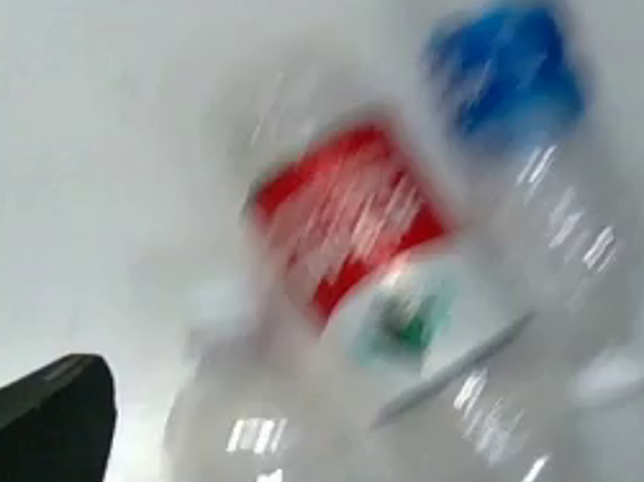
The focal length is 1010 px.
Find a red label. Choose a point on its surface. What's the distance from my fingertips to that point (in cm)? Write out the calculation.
Where the fingertips would meet: at (379, 386), depth: about 14.9 cm
Red label: at (350, 206), depth: about 34.0 cm
Forward = object depth - fingertip depth = 34.0 - 14.9 = 19.1 cm
Right of the fingertips: about -1.8 cm
Down from the fingertips: about -3.9 cm
Distance = sqrt(forward^2 + right^2 + down^2) = sqrt(19.1^2 + (-1.8)^2 + (-3.9)^2) = 19.6 cm
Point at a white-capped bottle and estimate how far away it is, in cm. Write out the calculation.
Pixel: (424, 339)
Opposite edges: (349, 404), (510, 298)
Span in the image = sqrt((510 - 349)^2 + (404 - 298)^2) = 193 px
Physical span: about 6.7 cm
Distance from the camera = focal length * physical span / span in the image = 1010 * 6.7 / 193 = 35.1 cm
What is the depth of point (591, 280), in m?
0.405
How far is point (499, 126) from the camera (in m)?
0.374
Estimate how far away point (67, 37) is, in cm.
38.7
